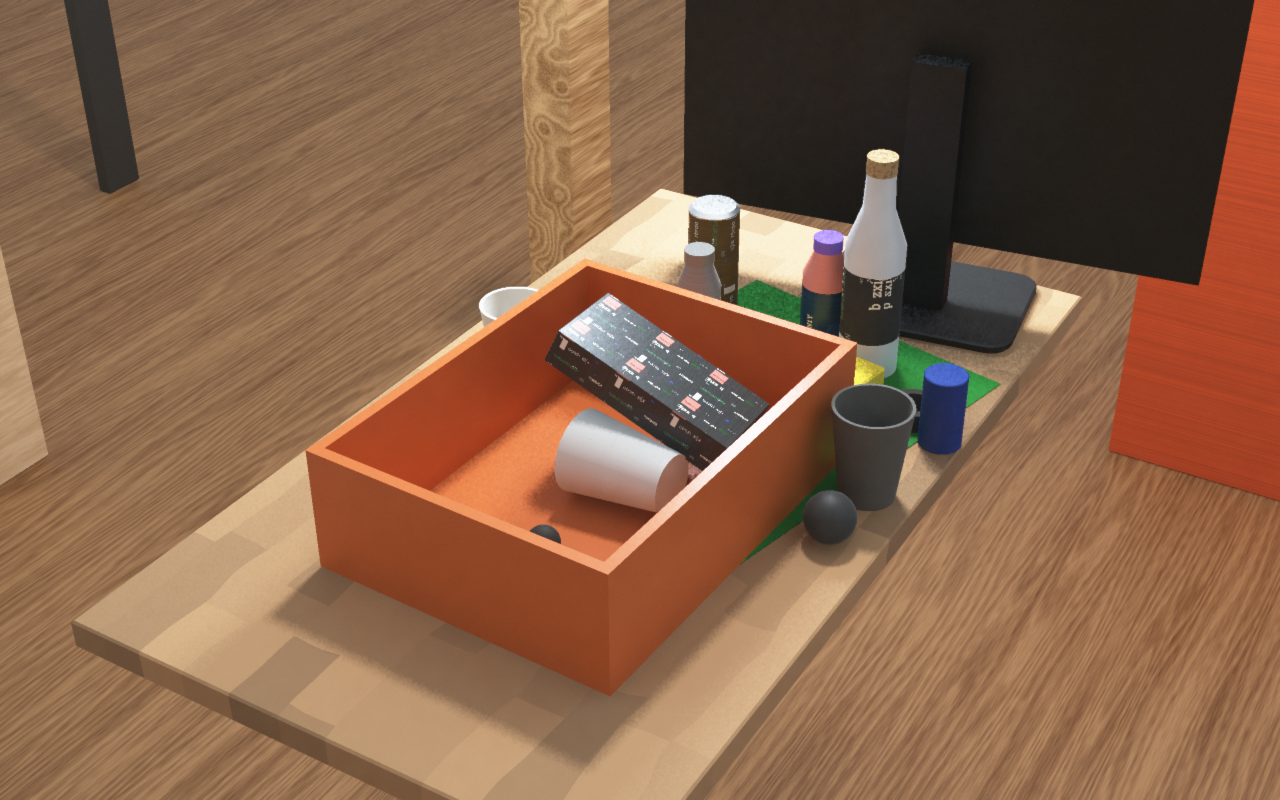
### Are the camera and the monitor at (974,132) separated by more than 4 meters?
No

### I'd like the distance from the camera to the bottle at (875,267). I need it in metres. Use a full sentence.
The distance from the camera to the bottle at (875,267) comes out to 1.65 meters.

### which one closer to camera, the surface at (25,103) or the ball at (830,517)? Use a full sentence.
From the camera's viewpoint, the closer of the surface at (25,103) and the ball at (830,517) is the ball at (830,517).

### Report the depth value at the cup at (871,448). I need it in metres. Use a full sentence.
Along the camera's viewing axis, the cup at (871,448) is 1.49 meters out.

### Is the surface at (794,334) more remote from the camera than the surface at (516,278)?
No

